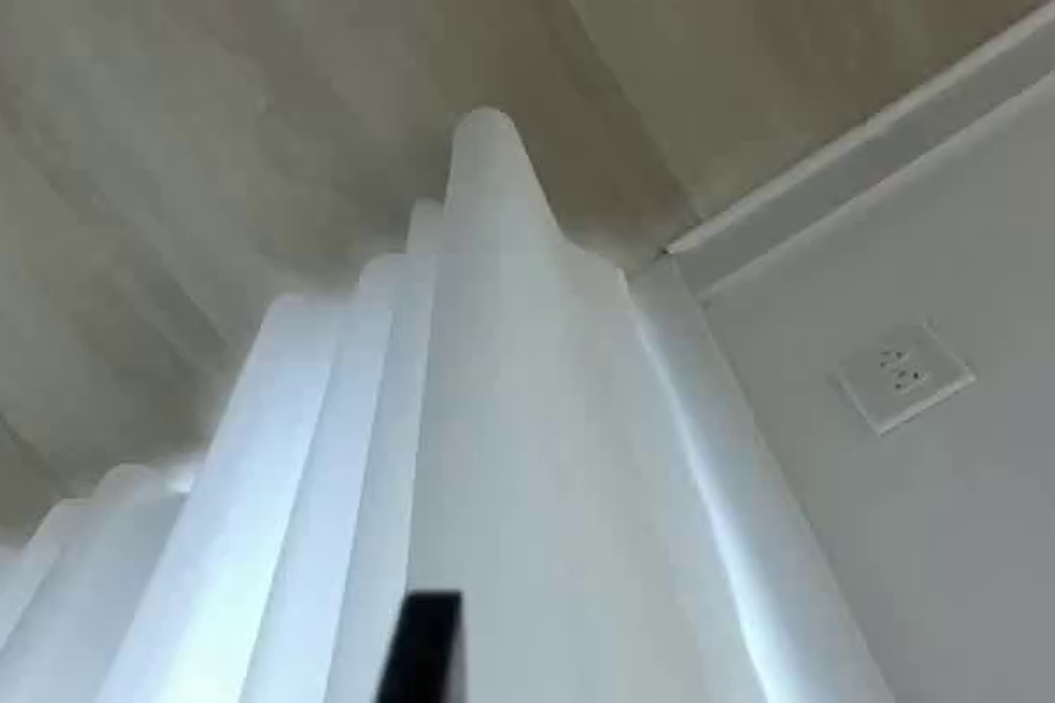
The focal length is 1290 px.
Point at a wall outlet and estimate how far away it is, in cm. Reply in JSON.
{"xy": [906, 374], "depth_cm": 83.1}
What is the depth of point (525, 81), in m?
1.158
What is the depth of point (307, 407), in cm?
103.9
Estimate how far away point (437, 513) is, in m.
0.514
